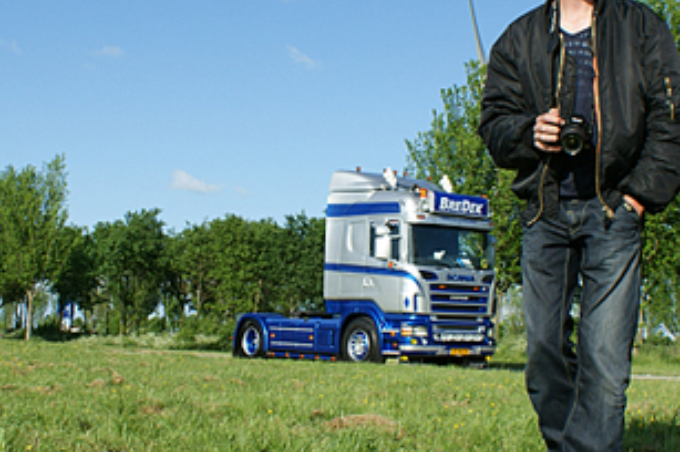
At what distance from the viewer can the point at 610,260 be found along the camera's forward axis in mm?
3150

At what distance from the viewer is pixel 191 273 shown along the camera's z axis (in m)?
64.3

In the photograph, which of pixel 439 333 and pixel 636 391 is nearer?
pixel 636 391

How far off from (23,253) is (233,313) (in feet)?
55.4

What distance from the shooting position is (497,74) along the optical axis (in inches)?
140

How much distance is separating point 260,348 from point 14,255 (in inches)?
1035

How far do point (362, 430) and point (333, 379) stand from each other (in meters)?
4.62

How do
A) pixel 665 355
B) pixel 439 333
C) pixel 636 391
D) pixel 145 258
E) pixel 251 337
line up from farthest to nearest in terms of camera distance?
1. pixel 145 258
2. pixel 665 355
3. pixel 251 337
4. pixel 439 333
5. pixel 636 391

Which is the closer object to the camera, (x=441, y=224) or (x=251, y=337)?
(x=441, y=224)

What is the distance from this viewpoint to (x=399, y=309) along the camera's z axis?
1665 cm

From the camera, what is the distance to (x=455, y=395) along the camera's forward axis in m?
7.15

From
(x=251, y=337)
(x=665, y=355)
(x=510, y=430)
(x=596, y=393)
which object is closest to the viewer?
(x=596, y=393)

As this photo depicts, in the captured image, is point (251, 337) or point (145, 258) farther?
point (145, 258)

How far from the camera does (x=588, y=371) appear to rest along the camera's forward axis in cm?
317

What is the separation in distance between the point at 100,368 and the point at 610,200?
7112mm

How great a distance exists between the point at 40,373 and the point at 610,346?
641cm

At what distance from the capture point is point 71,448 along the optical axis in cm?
378

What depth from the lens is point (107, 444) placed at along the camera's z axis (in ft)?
12.9

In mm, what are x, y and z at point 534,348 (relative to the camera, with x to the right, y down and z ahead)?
(776, 490, 3354)

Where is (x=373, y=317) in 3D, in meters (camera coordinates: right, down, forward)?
(0.68, 1.88, 17.14)

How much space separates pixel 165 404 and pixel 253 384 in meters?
2.38

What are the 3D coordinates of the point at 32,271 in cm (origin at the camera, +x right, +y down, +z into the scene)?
(-1560, 231, 4213)

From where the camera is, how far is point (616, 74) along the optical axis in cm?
323
